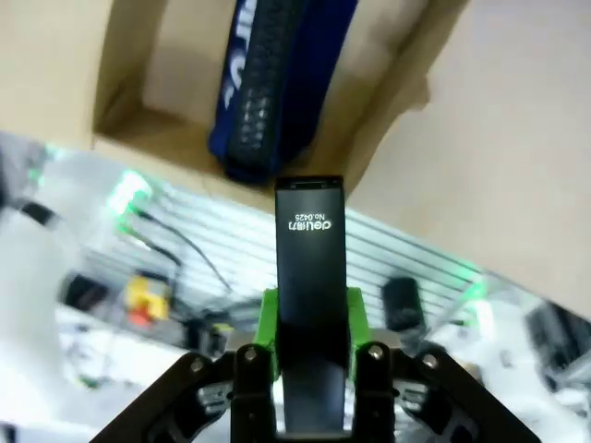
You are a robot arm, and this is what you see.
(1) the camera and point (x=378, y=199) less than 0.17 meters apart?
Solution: No
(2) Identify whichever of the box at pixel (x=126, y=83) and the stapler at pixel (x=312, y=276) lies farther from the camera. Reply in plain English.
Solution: The box is further away.
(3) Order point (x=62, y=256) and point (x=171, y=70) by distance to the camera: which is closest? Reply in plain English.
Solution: Point (x=171, y=70), I think.
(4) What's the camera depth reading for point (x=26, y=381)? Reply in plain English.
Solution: About 0.197 meters from the camera.
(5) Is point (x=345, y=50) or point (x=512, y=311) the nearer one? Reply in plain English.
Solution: Closer: point (x=345, y=50)
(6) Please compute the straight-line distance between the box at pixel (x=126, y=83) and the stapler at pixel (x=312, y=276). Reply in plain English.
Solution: It's about 0.199 meters.
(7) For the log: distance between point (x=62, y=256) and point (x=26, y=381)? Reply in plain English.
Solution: It comes to 0.163 meters.
